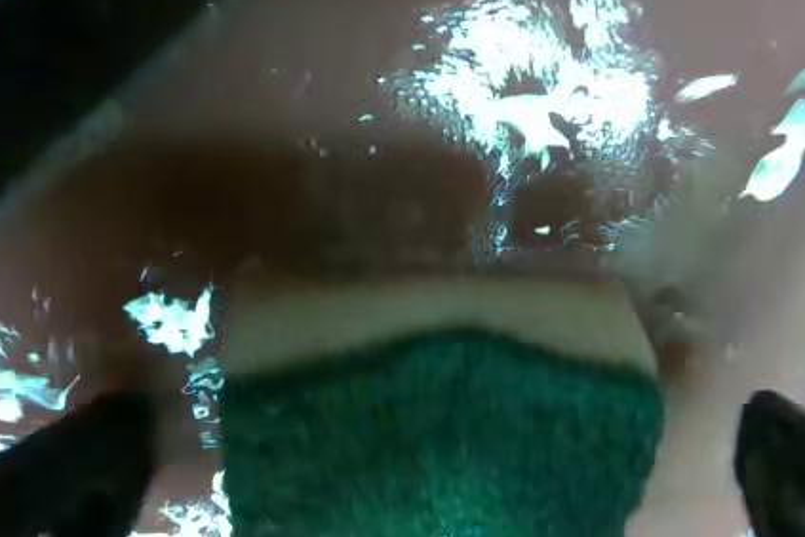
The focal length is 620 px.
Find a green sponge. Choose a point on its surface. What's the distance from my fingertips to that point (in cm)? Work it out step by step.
Where the fingertips would meet: pixel (437, 419), depth ≈ 9.5 cm
Green sponge: pixel (448, 435), depth ≈ 7.4 cm
Forward = object depth − fingertip depth = 7.4 − 9.5 = -2.1 cm
Right of the fingertips ≈ 0.1 cm
Down from the fingertips ≈ -0.6 cm
Straight-line distance = √(forward² + right² + down²) = √((-2.1)² + 0.1² + (-0.6)²) = 2.2 cm
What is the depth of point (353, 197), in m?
0.08
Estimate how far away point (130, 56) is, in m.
0.07
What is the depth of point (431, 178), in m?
0.09
